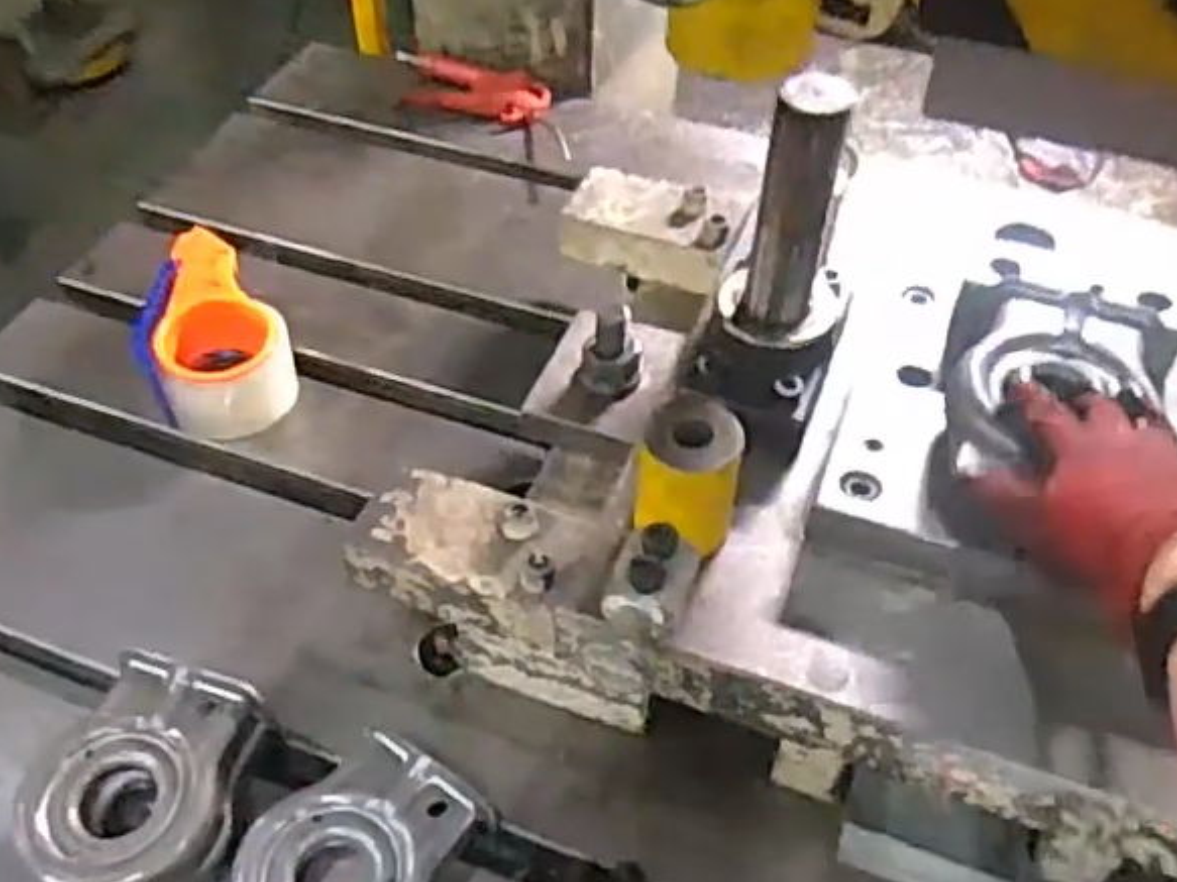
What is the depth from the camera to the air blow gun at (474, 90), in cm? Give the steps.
Edge pixels: (399, 61), (552, 94)
Actual size parallel to the image plane ≈ 14.7 cm
Size in the image = √((552 - 399)² + (94 - 61)²) = 157 px
Focal length ≈ 1130 px
Distance from the camera = focal length × actual size / size in the image = 1130 × 14.7 / 157 = 105.8 cm
